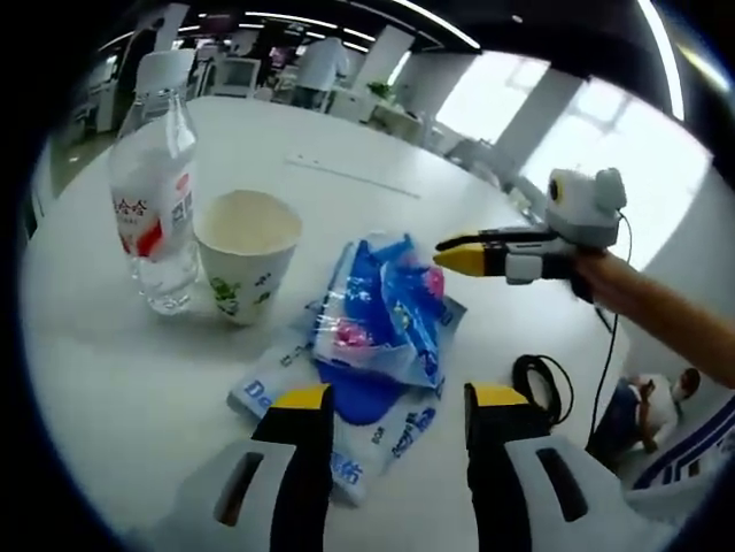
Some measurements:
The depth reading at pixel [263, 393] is 5 in.
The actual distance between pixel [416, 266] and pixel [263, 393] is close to 7 in.
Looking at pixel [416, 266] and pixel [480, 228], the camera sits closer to pixel [416, 266].
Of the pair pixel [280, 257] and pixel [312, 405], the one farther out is pixel [280, 257].
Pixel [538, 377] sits 11 in from the camera.
